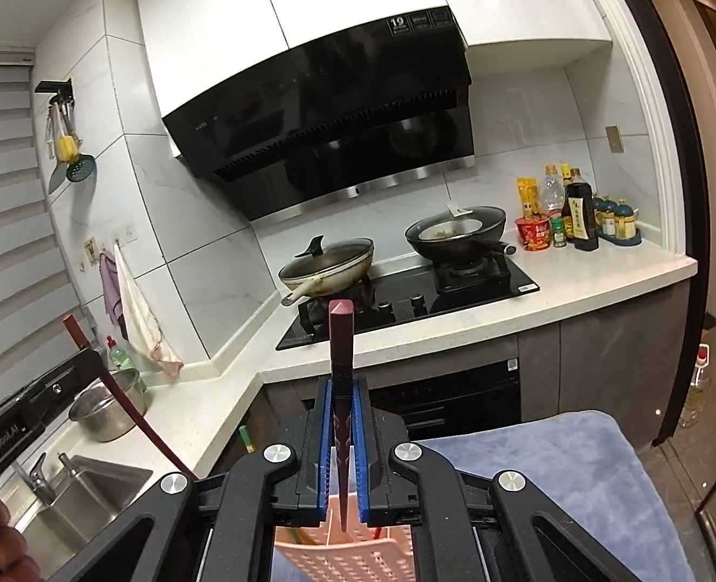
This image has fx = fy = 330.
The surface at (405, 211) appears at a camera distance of 49.4in.
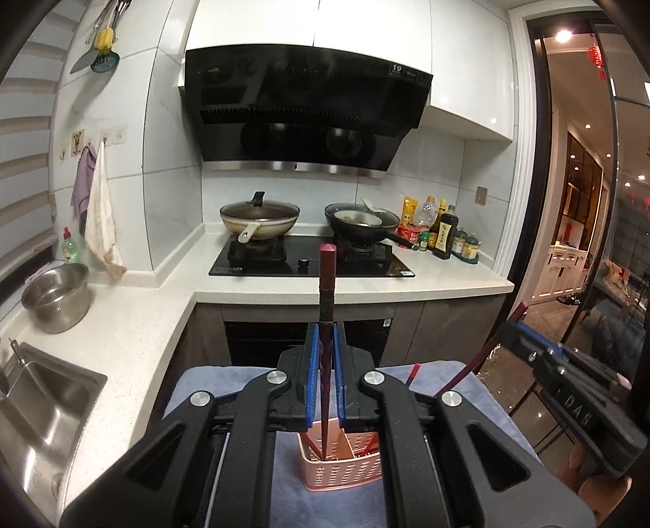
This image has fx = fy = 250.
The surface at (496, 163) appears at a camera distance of 39.3in.
